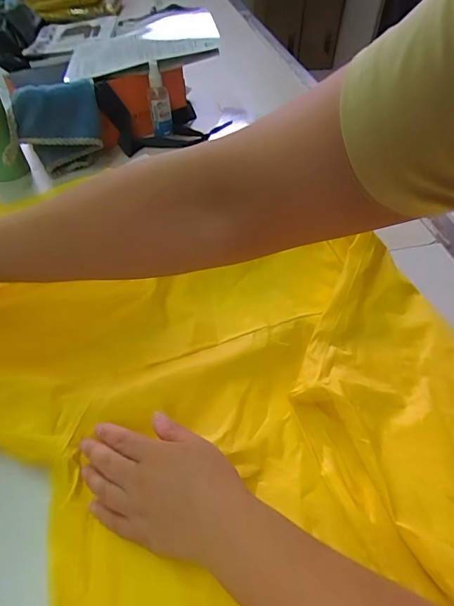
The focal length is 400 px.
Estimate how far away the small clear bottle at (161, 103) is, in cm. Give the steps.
Opposite edges: (154, 60), (164, 136)
Physical span ≈ 14.1 cm
Apparent span = √((164 - 154)² + (136 - 60)²) = 77 px
Depth = focal length · physical span / apparent span = 400 · 14.1 / 77 = 73.2 cm
